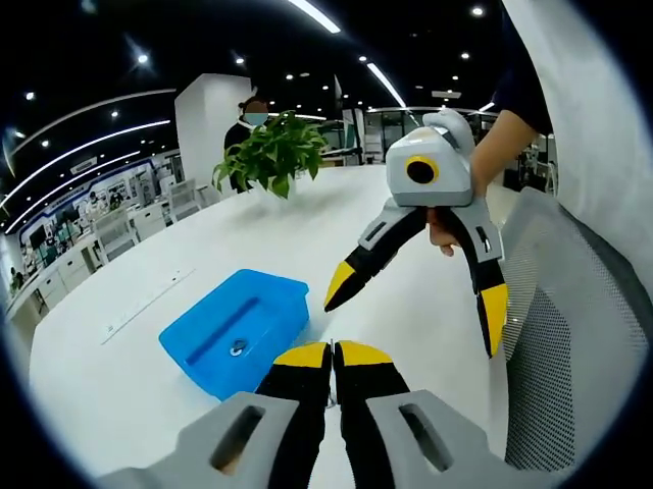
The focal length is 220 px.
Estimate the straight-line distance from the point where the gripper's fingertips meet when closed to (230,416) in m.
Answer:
0.081

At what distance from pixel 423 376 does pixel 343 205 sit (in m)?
0.601

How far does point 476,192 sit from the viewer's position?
0.184m

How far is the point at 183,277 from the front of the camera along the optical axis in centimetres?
39.1

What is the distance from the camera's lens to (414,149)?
145 millimetres

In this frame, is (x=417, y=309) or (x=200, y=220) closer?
(x=417, y=309)

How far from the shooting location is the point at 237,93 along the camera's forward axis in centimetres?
270.8

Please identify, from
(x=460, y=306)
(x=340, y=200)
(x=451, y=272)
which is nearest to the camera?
(x=460, y=306)

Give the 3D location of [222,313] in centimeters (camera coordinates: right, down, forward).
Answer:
(-15.0, 9.5, 26.1)

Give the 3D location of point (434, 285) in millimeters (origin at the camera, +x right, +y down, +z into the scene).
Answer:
(154, 61, 293)

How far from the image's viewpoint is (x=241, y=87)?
2.732m

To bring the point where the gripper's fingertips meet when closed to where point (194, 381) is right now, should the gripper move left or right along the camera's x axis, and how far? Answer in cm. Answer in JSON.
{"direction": "left", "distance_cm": 12.2}

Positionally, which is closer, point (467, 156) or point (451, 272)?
point (467, 156)

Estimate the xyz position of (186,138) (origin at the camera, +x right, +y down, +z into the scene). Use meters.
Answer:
(-2.411, -1.780, 2.654)

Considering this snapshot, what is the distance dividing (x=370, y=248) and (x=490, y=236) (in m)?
0.108

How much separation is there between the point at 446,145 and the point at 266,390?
18.4cm

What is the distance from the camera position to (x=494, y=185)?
3.993 m

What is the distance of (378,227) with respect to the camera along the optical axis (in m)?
0.208

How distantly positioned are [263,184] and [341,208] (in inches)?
10.09

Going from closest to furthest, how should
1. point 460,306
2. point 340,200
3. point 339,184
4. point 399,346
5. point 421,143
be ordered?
point 421,143, point 399,346, point 460,306, point 340,200, point 339,184

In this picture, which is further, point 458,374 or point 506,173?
point 506,173

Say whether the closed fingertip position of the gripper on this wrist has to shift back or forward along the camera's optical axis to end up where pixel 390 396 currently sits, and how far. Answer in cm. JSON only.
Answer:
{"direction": "back", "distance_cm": 6.1}

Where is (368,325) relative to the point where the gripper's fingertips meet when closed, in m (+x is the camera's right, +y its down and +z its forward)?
(0.042, 0.039, 0.131)

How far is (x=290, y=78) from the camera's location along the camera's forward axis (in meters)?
3.353

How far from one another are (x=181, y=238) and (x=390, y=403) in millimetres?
810

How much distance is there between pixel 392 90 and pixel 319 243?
5.357m

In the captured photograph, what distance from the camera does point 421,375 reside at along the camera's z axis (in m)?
0.171
